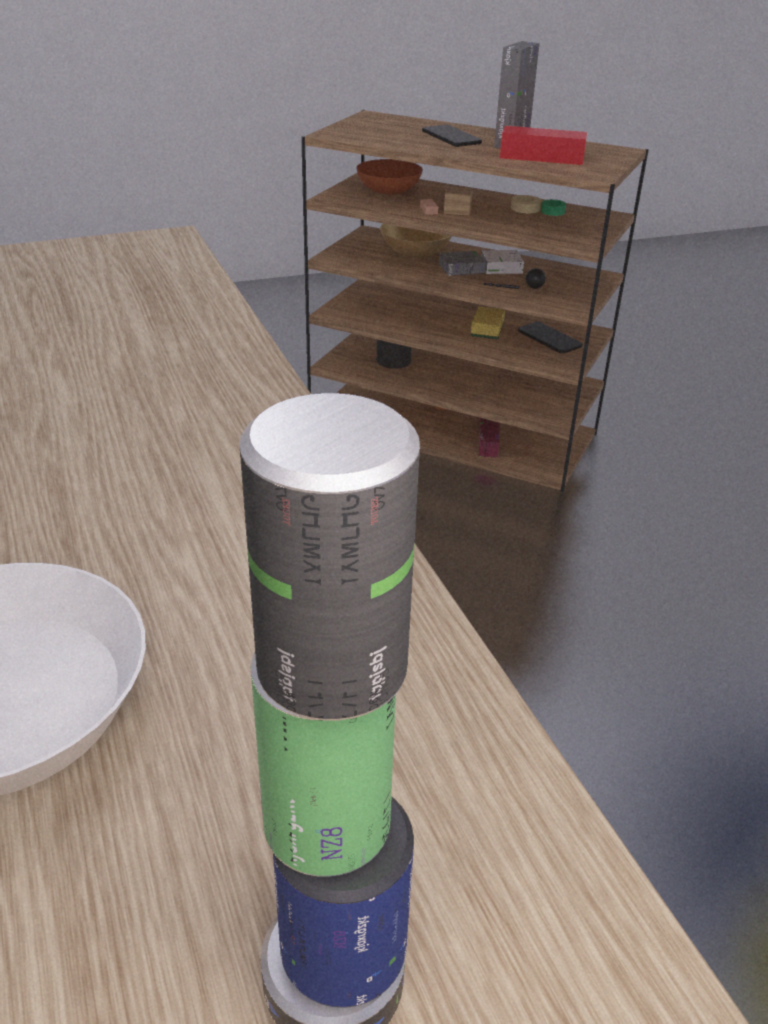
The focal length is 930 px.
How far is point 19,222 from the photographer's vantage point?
2.73 m

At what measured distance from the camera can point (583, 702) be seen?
1589 mm

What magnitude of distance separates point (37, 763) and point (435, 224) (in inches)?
59.80

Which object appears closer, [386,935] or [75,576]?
[386,935]

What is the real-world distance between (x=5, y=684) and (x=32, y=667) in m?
0.03

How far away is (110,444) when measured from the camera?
1.06 m

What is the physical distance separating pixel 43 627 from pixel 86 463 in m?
0.27

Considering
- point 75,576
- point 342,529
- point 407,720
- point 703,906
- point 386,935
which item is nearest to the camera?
point 342,529

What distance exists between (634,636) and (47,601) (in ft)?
3.91

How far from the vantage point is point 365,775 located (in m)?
0.43

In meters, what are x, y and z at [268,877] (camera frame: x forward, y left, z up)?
(0.625, 0.077, -0.245)

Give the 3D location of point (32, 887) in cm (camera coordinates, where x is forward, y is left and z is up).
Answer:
(61.5, 23.1, -24.7)

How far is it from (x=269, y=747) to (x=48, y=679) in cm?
40.7

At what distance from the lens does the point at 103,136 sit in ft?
8.79

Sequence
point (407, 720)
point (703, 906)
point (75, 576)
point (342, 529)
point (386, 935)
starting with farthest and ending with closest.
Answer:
1. point (703, 906)
2. point (75, 576)
3. point (407, 720)
4. point (386, 935)
5. point (342, 529)

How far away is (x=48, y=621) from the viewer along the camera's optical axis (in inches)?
32.15

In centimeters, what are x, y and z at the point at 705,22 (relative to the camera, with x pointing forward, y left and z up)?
(309.6, -106.5, 162.2)

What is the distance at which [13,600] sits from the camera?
81.6 cm

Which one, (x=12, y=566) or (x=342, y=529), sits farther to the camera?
(x=12, y=566)

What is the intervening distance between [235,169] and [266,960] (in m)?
2.68

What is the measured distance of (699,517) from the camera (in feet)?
6.69

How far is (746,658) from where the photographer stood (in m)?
1.69
